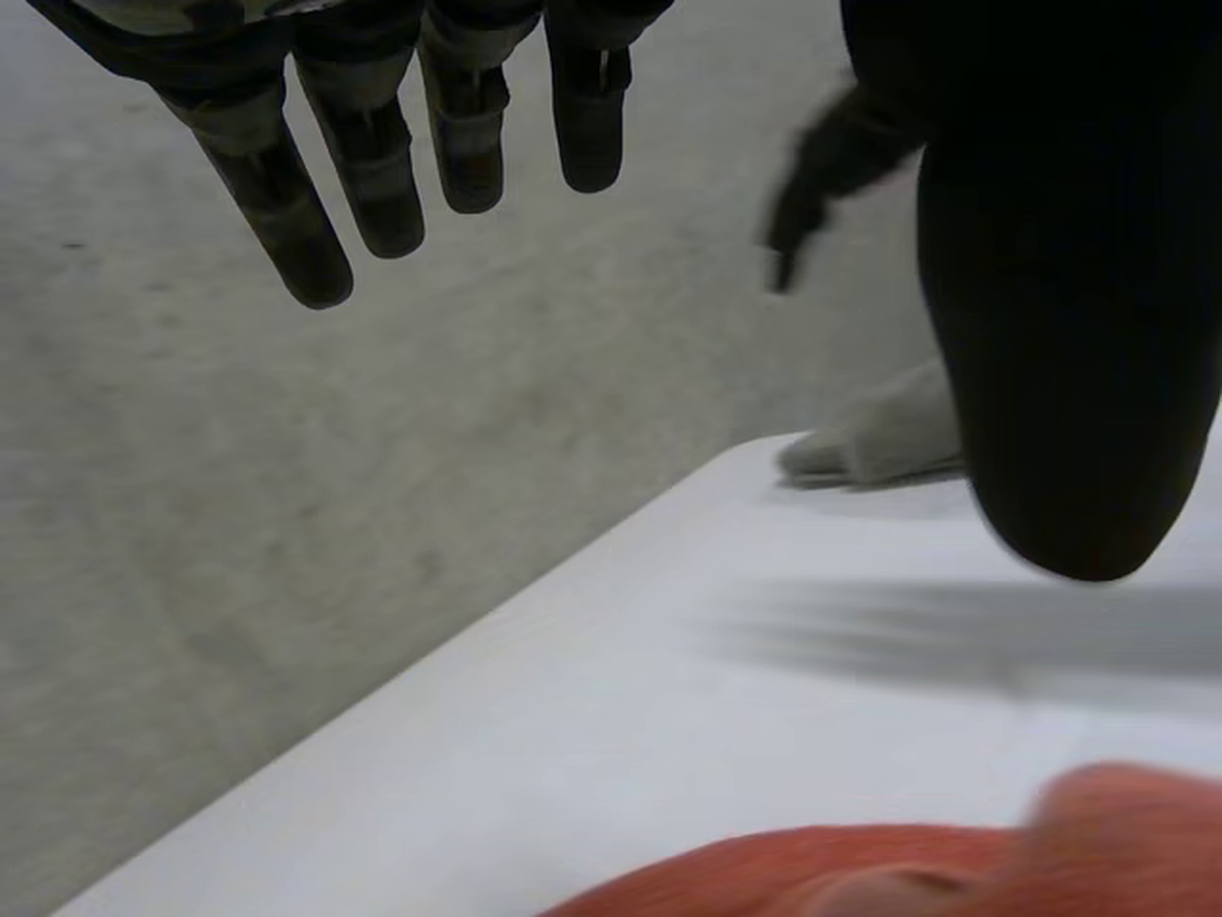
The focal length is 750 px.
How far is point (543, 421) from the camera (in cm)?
79.8
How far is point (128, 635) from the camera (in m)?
0.557
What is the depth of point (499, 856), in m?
0.361
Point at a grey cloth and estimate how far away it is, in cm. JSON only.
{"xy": [898, 430], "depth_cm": 56.7}
